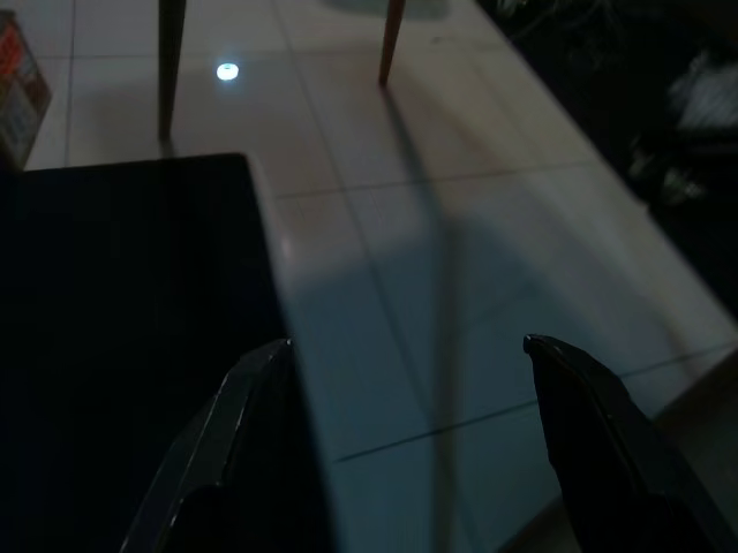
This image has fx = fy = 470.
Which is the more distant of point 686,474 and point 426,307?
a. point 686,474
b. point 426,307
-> b
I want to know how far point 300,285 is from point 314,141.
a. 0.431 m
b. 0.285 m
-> a
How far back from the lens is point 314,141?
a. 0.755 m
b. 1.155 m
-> b
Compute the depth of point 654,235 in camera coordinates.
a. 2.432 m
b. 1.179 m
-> b
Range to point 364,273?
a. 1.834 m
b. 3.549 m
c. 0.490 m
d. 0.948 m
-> d
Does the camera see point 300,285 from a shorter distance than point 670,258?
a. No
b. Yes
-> b
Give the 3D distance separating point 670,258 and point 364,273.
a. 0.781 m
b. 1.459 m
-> a
